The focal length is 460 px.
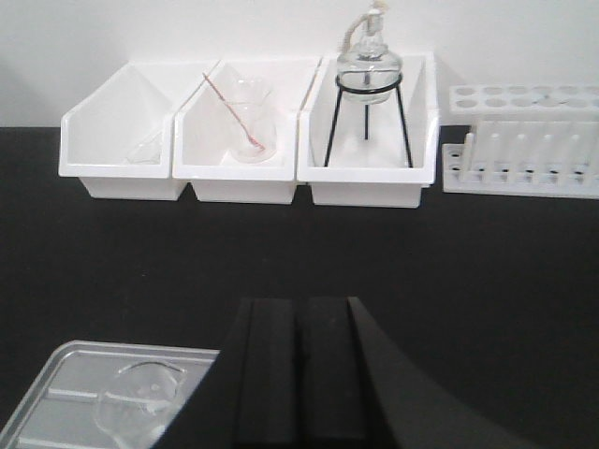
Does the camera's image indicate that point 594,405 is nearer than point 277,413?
No

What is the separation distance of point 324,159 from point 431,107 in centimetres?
15.2

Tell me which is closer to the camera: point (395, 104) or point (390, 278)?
point (390, 278)

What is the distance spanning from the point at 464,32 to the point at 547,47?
0.109m

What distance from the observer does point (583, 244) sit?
491mm

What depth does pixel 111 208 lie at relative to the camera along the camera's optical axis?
2.070 ft

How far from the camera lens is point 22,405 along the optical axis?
1.305 ft

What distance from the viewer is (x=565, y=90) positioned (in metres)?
0.558

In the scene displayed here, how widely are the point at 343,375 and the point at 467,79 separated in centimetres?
66.3

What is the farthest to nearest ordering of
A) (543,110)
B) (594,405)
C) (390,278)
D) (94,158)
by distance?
(94,158)
(543,110)
(390,278)
(594,405)

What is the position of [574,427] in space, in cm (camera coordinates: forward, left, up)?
(34.7, -20.4, -16.3)

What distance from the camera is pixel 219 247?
21.48 inches

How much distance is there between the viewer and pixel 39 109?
838mm

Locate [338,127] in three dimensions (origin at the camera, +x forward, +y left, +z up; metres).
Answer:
(0.657, -0.054, 0.117)

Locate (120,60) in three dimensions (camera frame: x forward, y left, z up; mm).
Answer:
(747, 289, 241)

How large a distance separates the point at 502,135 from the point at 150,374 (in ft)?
1.524

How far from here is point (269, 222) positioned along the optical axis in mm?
573

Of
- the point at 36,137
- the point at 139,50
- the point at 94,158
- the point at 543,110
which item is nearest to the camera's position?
the point at 543,110

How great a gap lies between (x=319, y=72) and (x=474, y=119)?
218 millimetres

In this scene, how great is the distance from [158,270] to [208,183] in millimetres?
131

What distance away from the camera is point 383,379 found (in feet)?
0.253

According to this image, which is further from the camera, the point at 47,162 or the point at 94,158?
the point at 47,162

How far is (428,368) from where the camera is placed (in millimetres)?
398
